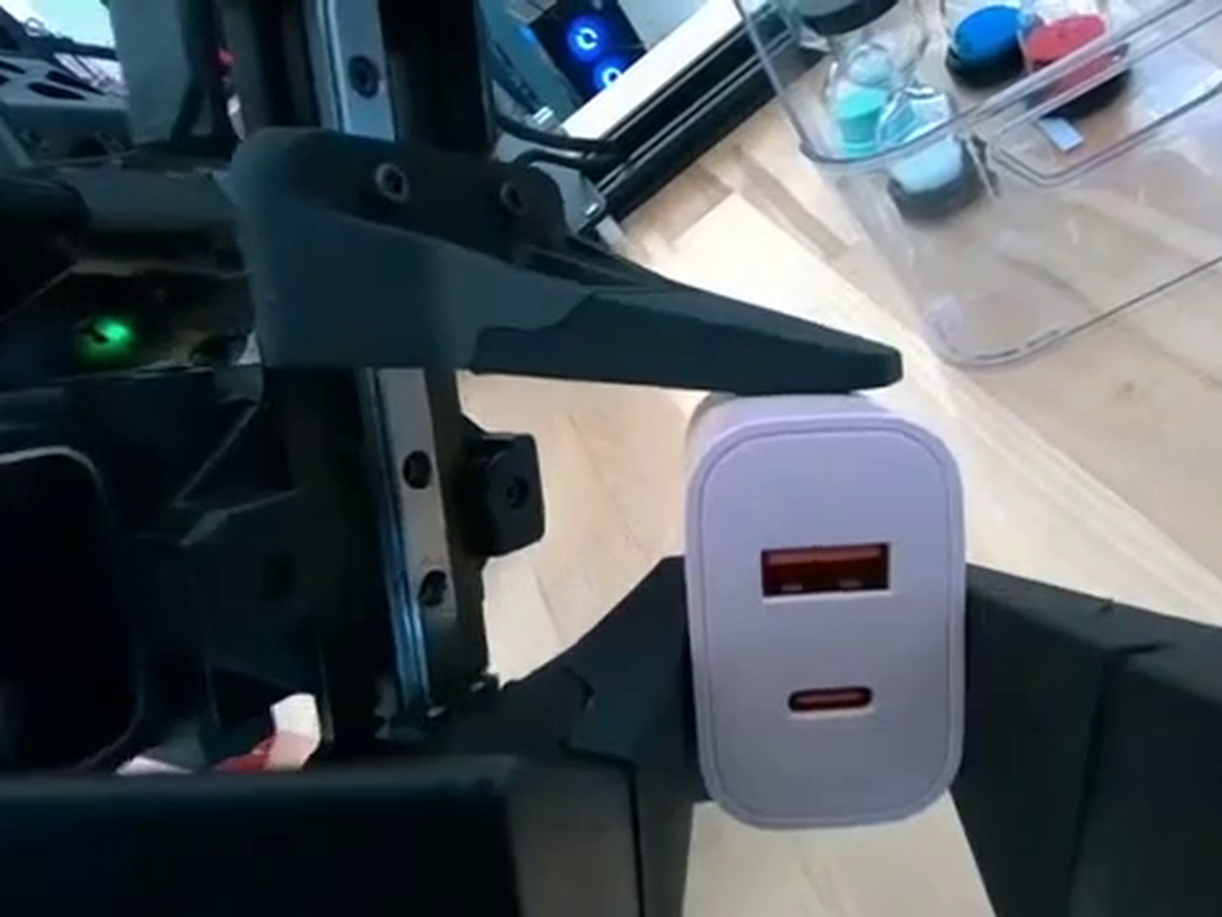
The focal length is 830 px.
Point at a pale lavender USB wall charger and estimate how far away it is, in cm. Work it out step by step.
Pixel: (821, 625)
Edges: (688, 612), (963, 612)
Span in pixels = 963 - 688 = 275 px
Real span: about 2.8 cm
Distance from the camera = focal length * real span / span in pixels = 830 * 2.8 / 275 = 8.5 cm
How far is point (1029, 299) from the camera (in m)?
0.31
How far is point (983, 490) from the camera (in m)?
0.28
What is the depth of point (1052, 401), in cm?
28.3
